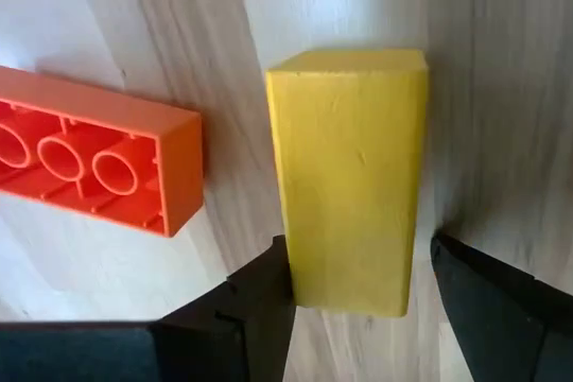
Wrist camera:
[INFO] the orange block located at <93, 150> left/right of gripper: left
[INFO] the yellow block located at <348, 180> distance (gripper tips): 4 centimeters
